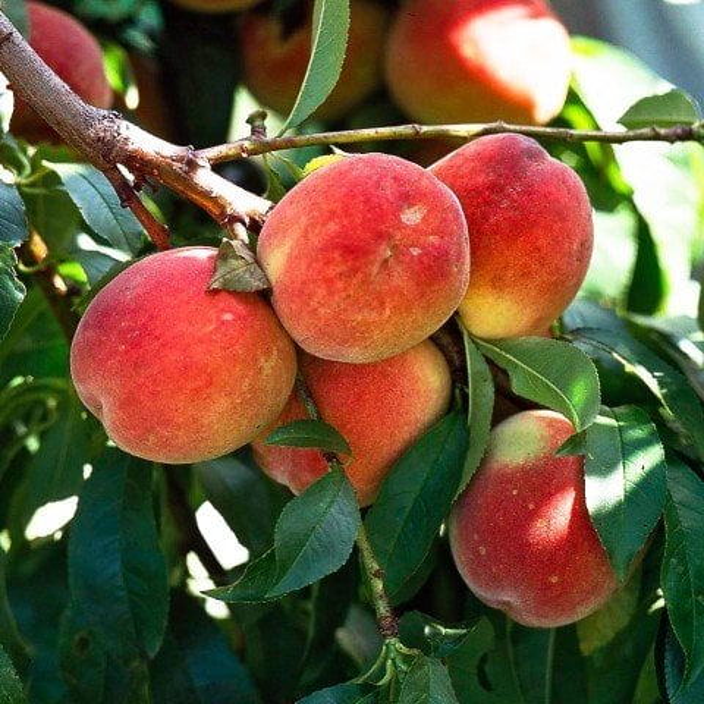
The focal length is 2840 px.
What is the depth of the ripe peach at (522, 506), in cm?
93.7
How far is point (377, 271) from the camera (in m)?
0.88
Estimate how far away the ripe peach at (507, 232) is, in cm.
92.5
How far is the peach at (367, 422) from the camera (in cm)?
92.4
